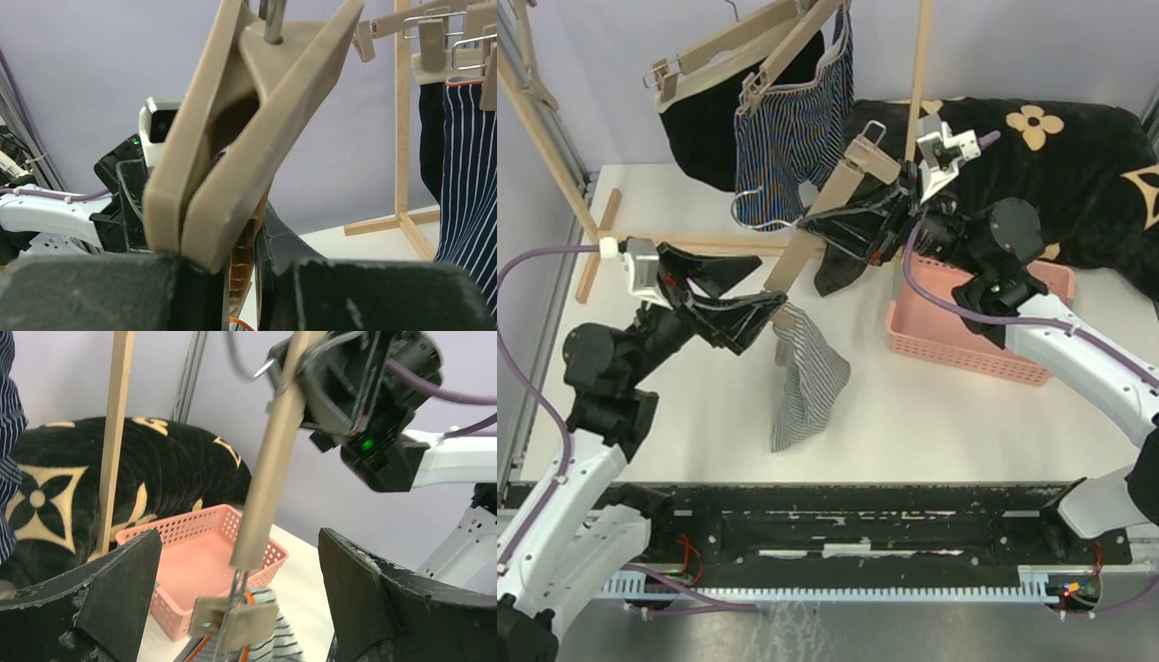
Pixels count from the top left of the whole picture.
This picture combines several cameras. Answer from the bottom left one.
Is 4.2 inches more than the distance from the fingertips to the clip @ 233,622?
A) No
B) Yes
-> B
